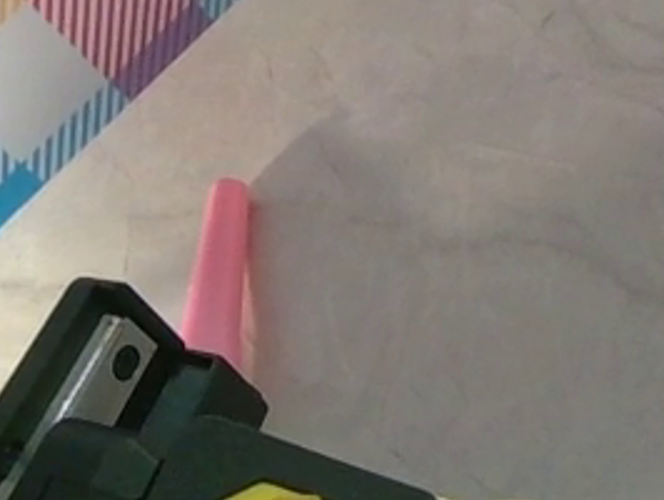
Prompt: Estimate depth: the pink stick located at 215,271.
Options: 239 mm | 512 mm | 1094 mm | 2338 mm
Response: 512 mm

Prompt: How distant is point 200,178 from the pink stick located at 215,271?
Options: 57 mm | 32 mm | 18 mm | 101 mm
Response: 101 mm

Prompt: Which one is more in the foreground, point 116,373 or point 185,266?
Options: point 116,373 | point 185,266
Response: point 116,373

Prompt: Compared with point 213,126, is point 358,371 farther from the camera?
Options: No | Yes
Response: No

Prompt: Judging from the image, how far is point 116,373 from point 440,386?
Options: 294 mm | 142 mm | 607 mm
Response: 294 mm

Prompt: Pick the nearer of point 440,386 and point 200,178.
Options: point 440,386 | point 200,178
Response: point 440,386

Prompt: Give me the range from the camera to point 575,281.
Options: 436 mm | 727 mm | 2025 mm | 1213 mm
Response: 436 mm

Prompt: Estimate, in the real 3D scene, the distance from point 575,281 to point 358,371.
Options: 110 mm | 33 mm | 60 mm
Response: 110 mm

